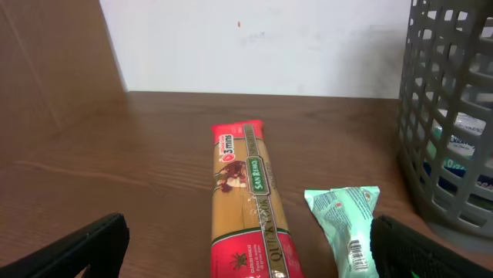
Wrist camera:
[INFO] the green packet @ x=343, y=205 L-R distance from jaws (mm; positive means left): -99
[INFO] the green packet @ x=343, y=205 forward offset from the fingertips along the gripper's axis (mm): 132
